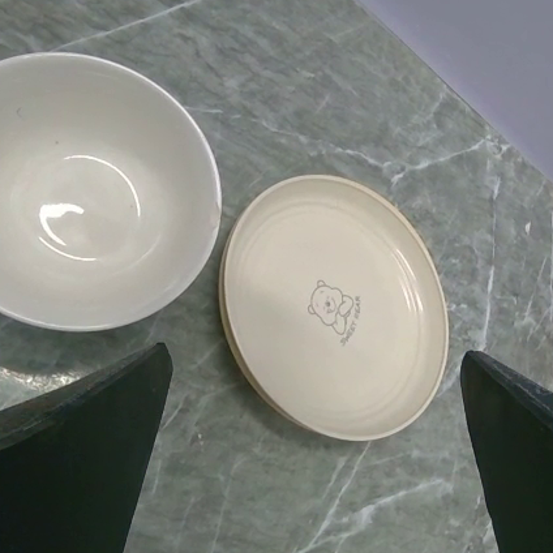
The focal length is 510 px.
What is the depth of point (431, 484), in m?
0.42
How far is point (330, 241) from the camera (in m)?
0.40
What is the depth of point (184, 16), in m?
0.39
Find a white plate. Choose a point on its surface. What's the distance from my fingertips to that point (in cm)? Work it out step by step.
Where the fingertips would meet: at (313, 360), depth ≈ 14.9 cm
White plate: at (337, 321), depth ≈ 38.8 cm
Ahead = object depth - fingertip depth = 38.8 - 14.9 = 23.9 cm
Right of the fingertips ≈ 0.9 cm
Down from the fingertips ≈ -0.1 cm
Straight-line distance = √(ahead² + right² + down²) = √(23.9² + 0.9² + (-0.1)²) = 23.9 cm
